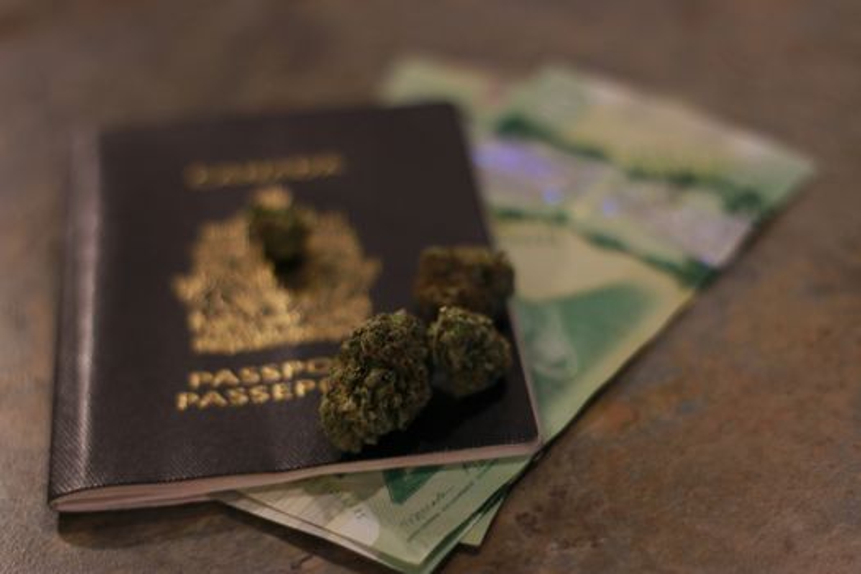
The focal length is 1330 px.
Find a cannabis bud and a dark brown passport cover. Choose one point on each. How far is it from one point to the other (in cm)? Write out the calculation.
Cannabis bud: at (376, 381), depth ≈ 24.0 cm
Dark brown passport cover: at (154, 332), depth ≈ 26.9 cm
Difference across the image ≈ 4.6 cm
Depth difference = 26.9 − 24.0 = 2.9 cm
Distance = √(difference across the image² + depth difference²) = √(4.6² + 2.9²) = 5.4 cm
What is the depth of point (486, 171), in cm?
30.9
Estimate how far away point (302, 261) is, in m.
0.283
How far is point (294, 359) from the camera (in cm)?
26.4
